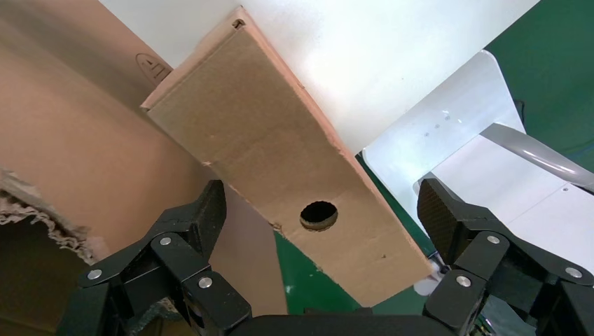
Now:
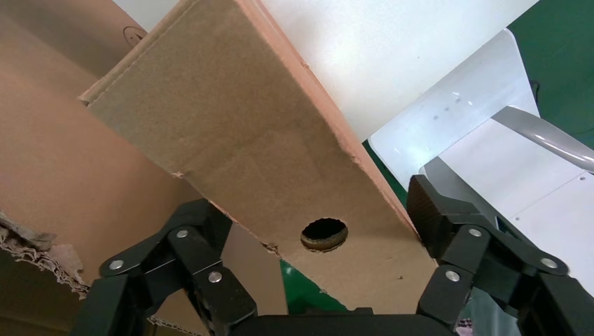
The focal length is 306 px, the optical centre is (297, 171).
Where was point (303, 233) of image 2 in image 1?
[302, 214]
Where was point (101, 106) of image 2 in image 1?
[158, 109]
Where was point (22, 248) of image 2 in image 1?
[65, 238]
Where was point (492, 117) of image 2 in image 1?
[480, 133]
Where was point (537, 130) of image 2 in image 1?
[523, 145]
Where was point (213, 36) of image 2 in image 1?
[240, 59]
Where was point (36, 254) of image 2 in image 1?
[76, 243]
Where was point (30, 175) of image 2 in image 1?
[66, 179]
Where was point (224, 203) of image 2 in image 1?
[242, 186]
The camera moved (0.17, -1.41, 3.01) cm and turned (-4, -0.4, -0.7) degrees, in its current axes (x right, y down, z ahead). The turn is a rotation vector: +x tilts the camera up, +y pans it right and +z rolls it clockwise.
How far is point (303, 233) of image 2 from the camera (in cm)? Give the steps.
Same point in image 1: (302, 214)
Lens distortion: small
Corrected for the turn = (302, 214) rotated by (4, 0.4, 0.7) degrees = (304, 192)
Disparity in y = 192 − 233 = -41 px
Pixels from centre = 192 − 171 = 21 px
Depth = (focal length × move down − pixels from centre × move ahead) / disparity = (306 × (-1.41) − 21 × 3.01) / (-41) = (-431.46 − 63.21) / (-41) = -494.67 / (-41) = 12.1 cm
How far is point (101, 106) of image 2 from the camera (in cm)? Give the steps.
Same point in image 1: (158, 109)
Lens distortion: small
Corrected for the turn = (158, 109) rotated by (4, 0.4, 0.7) degrees = (159, 85)
Disparity in x = 159 − 101 = 58 px
Pixels from centre = 159 − 297 = -138 px
Depth = (focal length × move right − pixels from centre × move ahead) / disparity = (306 × 0.17 − (-138) × 3.01) / 58 = (52.02 − (-415.38)) / 58 = 467.4 / 58 = 8.1 cm
